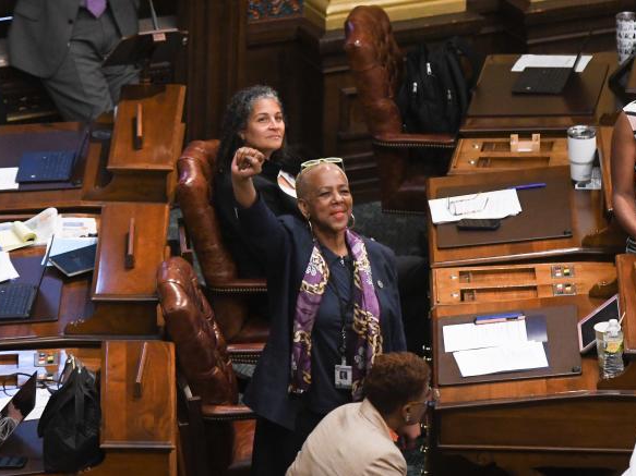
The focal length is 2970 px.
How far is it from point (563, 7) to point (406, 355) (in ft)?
27.3

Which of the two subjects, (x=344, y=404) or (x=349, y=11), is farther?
(x=349, y=11)

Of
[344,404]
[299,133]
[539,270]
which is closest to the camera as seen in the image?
[344,404]

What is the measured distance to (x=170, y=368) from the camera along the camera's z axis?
8683mm

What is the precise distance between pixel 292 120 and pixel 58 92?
5.40 feet

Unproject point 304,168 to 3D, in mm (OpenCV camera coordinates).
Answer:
(-37, -196, 8329)

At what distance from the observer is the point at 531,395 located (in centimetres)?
864

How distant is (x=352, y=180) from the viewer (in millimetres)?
15327

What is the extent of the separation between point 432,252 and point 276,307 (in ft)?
6.69

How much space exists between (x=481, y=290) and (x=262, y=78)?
5.50m

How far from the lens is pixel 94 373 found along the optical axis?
355 inches

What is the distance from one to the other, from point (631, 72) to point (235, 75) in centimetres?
288

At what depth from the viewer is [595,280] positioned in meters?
9.70

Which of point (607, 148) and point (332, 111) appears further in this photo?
point (332, 111)

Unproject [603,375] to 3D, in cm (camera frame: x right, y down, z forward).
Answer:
(84, 40, 874)

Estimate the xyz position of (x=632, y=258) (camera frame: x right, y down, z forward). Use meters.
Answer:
(1.00, 0.07, 9.48)

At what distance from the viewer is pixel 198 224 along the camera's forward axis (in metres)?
10.2

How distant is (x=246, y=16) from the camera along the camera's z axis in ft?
48.1

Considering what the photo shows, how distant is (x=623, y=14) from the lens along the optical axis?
13.0 metres

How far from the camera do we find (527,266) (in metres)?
9.88

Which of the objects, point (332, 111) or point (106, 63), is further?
point (332, 111)

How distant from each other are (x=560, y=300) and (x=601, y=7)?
643 cm

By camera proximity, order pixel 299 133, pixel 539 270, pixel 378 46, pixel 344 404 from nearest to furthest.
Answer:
1. pixel 344 404
2. pixel 539 270
3. pixel 378 46
4. pixel 299 133
